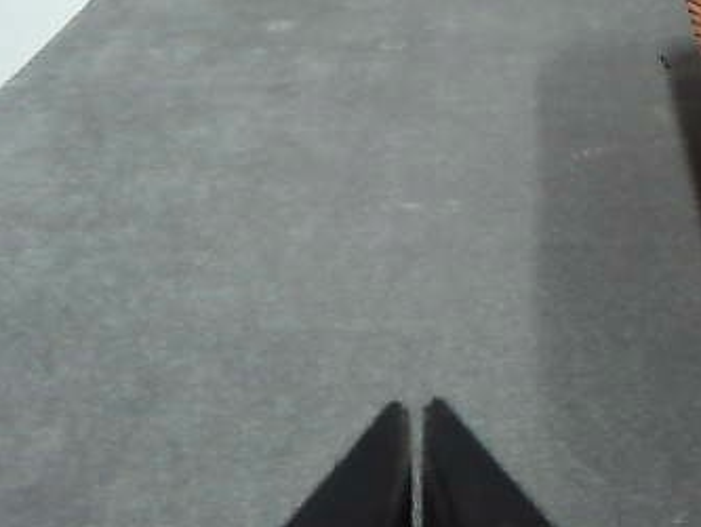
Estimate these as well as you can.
When you look at this photo, can you tell me which of the two, the point at (276,401) or the point at (144,213), is positioned farther away from the camera that took it?

point at (144,213)

When you look at this photo, can you tell me which of the two, the point at (459,395) or the point at (158,207), is positioned farther away from the camera that took it?

point at (158,207)

Compute the depth of the point at (266,391) in camera coordinates. I need it in meters.

0.302

What's the distance to the point at (668,359) from the camera position? I need it in meters.

0.291

At what distance from the camera does the point at (449,313) appear? I need it in meters.

0.322

